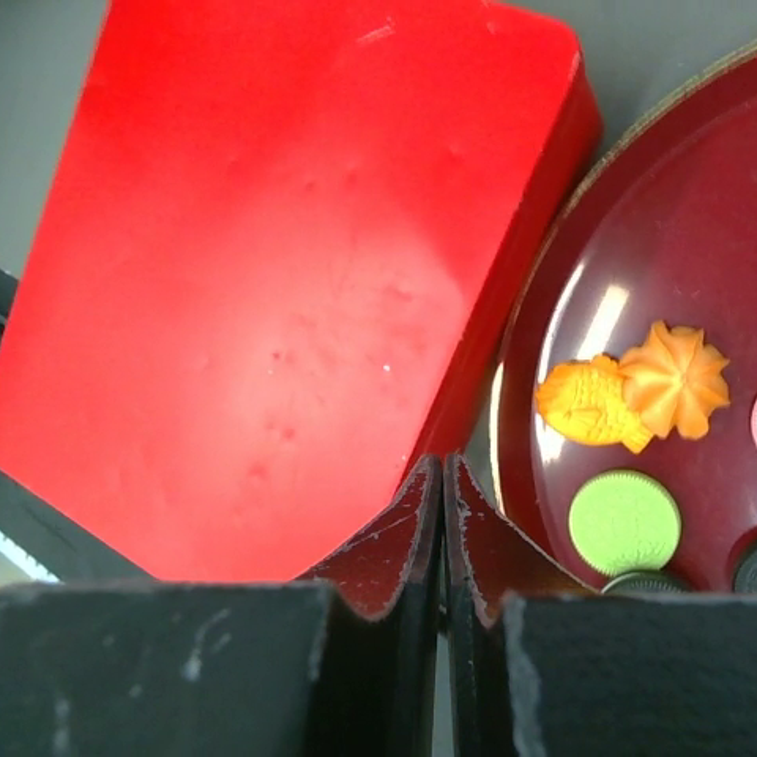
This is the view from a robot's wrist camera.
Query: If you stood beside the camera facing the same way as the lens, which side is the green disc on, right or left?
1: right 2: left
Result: 1
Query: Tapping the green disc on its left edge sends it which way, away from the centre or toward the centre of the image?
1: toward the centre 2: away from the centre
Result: 2
